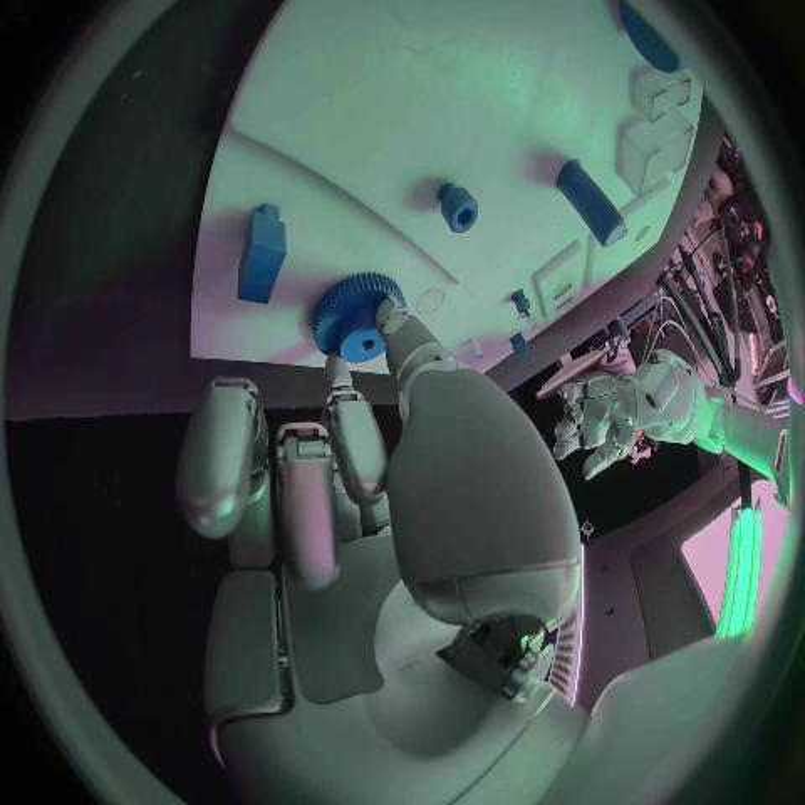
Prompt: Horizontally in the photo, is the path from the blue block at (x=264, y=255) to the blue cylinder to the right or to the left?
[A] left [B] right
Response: [B] right

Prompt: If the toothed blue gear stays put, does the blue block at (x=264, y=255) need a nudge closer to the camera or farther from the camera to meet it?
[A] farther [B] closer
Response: [A] farther

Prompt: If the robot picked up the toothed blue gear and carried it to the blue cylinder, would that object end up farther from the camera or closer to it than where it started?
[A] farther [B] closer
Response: [B] closer

